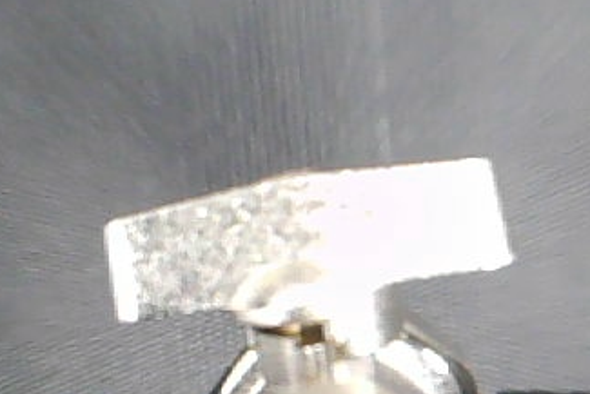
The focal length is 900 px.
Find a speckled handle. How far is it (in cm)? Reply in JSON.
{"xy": [309, 242], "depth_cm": 10.2}
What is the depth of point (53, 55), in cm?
21.1
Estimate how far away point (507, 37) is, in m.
0.205
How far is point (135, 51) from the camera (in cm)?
21.0
